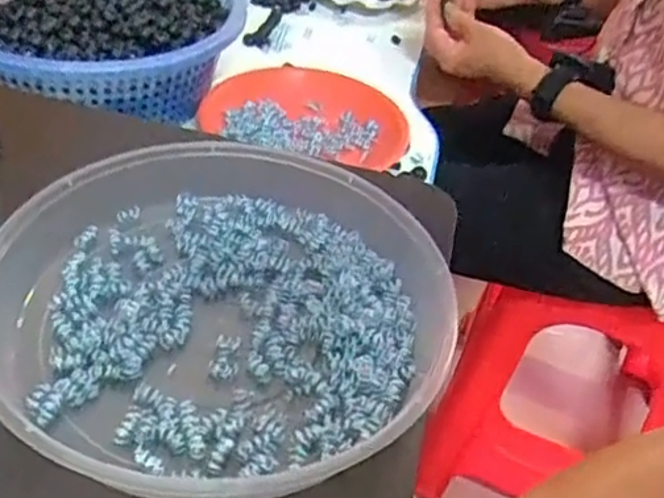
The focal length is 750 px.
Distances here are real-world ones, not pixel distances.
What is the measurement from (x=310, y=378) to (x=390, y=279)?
83 mm

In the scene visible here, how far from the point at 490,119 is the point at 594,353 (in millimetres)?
588

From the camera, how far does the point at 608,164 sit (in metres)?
0.794

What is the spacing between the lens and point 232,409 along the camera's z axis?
358 millimetres

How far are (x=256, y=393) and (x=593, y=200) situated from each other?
1.784 feet

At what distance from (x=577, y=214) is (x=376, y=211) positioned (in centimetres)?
41.5

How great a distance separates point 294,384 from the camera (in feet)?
1.226

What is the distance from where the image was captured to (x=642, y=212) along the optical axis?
0.772 m

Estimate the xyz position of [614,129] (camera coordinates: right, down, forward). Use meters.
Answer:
(0.288, -0.122, 0.766)

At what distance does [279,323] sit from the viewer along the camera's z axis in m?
0.401

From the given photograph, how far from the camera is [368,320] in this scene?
1.302 ft

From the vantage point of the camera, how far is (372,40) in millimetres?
927

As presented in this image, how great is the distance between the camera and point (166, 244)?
441 mm

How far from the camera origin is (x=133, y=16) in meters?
0.702

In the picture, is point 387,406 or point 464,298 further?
point 464,298

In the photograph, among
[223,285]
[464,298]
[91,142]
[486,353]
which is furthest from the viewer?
[464,298]

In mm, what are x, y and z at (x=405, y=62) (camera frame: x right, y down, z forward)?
(88, -224, 895)

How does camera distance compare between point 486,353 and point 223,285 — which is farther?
point 486,353

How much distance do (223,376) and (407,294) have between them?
0.111 meters

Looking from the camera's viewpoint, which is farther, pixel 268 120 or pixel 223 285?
pixel 268 120

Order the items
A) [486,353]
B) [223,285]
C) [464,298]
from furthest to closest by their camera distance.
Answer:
[464,298] → [486,353] → [223,285]

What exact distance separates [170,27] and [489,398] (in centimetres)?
63.6

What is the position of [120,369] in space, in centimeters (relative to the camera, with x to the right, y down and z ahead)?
(-10.2, 5.8, 36.8)
